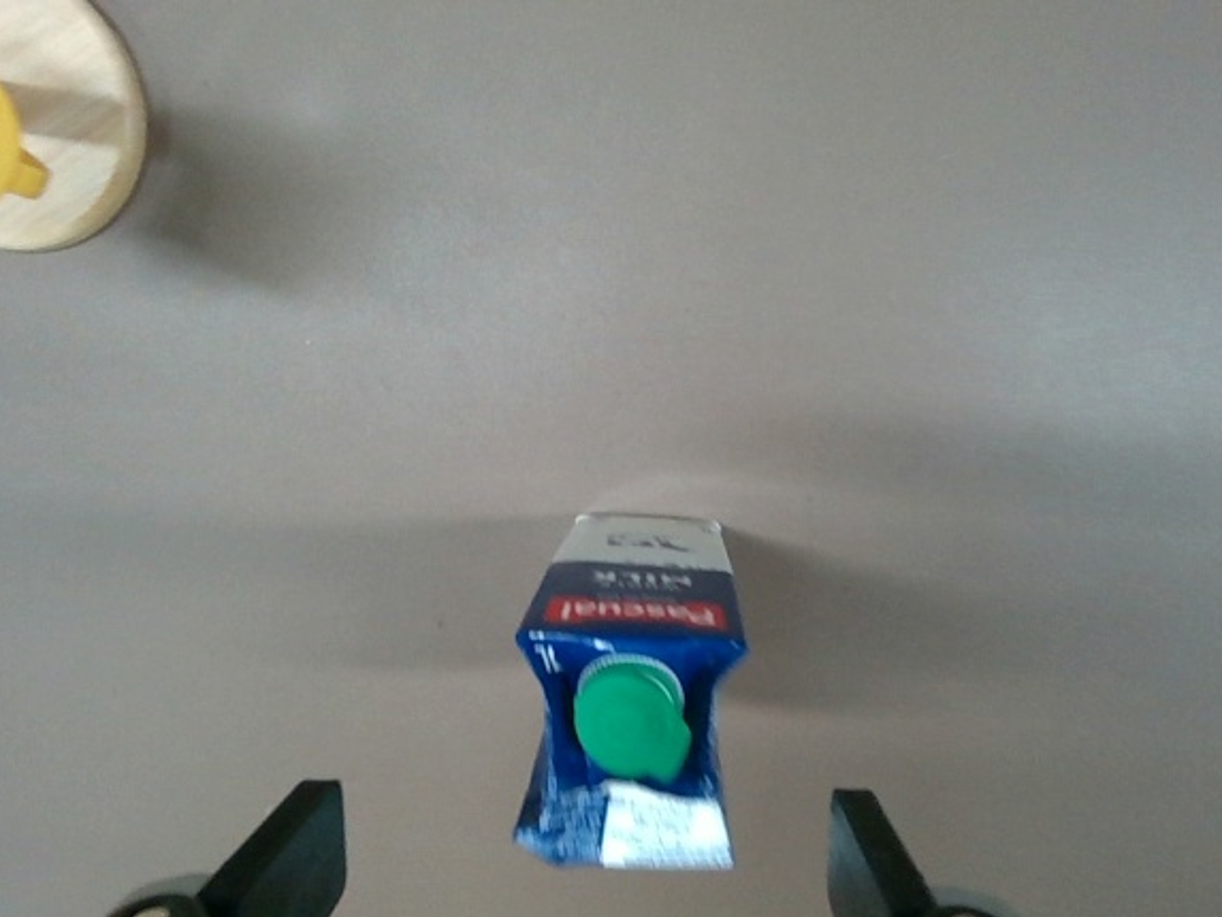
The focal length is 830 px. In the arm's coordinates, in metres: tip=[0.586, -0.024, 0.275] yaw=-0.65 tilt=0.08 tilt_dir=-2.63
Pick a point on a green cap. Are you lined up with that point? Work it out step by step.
Green cap: pixel (630, 726)
Where the gripper would land: (611, 700)
Error right in the image ≈ 0.005 m
Error up in the image ≈ -0.008 m
Image right, in the arm's axes = (cos(yaw), sin(yaw)) = (cos(-0.65), sin(-0.65)) = (0.796, -0.605)
Image up, in the arm's axes = (-sin(yaw), cos(yaw)) = (0.605, 0.796)
Move = error right × image right + error up × image up = 0.005 × (0.796, -0.605) + (-0.008) × (0.605, 0.796) = (-0.001, -0.009) m
New position = tip + move = (0.586, -0.024) + (-0.001, -0.009) = (0.585, -0.033) m
Length of the move = √((-0.001)² + (-0.009)²) = 0.009 m
Lined up (within 0.02 m)? 0.009 < 0.02, so yes
